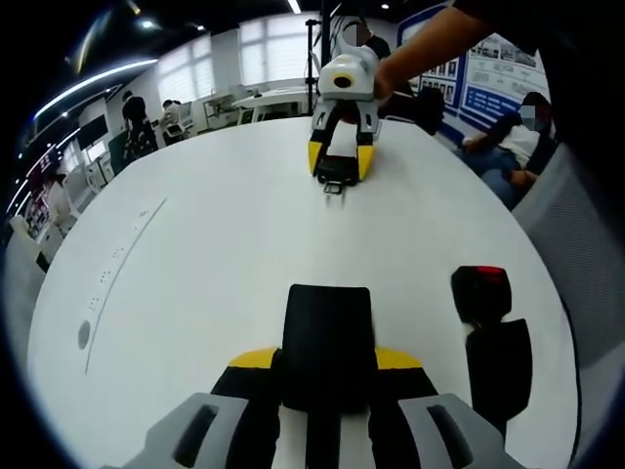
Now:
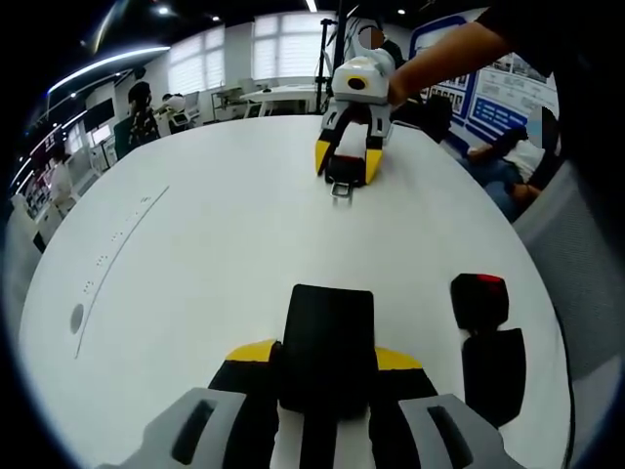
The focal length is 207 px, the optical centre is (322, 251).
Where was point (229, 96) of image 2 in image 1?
[220, 104]
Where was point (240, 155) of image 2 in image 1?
[234, 163]
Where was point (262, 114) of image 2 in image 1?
[255, 120]
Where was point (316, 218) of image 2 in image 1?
[312, 220]
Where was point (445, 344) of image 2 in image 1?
[448, 339]
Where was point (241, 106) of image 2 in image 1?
[234, 113]
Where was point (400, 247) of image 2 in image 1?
[398, 243]
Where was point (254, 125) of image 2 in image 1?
[247, 131]
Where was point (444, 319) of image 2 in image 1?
[446, 313]
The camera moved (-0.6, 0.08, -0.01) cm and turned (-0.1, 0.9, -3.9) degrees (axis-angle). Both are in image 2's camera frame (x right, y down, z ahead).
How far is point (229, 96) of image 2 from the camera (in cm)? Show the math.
Match in image 1: (220, 104)
Lens distortion: too large to triangulate
Depth by eye ≈ 281.3 cm
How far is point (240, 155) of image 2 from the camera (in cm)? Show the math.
Match in image 1: (234, 163)
Lens distortion: too large to triangulate
Depth by eye ≈ 32.3 cm
